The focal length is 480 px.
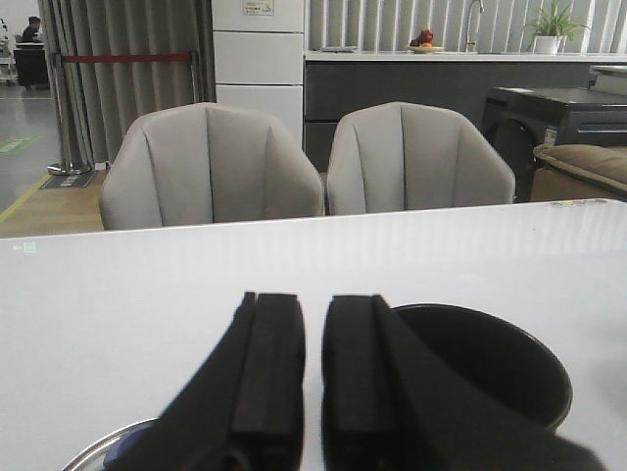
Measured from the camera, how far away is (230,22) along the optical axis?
294.7cm

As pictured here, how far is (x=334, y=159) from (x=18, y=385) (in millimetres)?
809

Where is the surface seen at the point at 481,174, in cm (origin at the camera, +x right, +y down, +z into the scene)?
(41.7, -9.8, 120.3)

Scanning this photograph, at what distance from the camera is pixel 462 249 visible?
79.7 centimetres

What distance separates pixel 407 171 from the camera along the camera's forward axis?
125.8 centimetres

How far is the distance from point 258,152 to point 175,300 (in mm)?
561

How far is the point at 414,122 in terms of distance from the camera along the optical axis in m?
1.256

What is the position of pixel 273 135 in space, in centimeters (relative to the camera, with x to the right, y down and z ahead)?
(-9.6, -18.3, 113.4)

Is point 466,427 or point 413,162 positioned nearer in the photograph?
point 466,427

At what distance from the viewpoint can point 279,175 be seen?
111.7cm

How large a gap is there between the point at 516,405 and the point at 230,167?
85.8 centimetres

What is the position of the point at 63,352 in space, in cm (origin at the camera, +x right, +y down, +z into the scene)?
(-27.6, 15.3, 53.2)

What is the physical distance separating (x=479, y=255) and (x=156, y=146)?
2.344 feet

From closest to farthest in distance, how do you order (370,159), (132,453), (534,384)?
(132,453), (534,384), (370,159)

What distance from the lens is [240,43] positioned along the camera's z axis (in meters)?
3.002

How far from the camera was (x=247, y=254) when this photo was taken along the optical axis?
0.767 m

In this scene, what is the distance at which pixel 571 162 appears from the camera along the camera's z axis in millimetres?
1729

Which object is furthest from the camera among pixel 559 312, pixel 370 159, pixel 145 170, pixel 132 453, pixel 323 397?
pixel 370 159

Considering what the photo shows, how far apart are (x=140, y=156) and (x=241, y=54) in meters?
2.171

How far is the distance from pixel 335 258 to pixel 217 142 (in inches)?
20.33

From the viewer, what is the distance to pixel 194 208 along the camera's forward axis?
3.683 feet

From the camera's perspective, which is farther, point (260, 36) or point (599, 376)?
point (260, 36)

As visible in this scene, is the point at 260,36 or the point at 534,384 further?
the point at 260,36
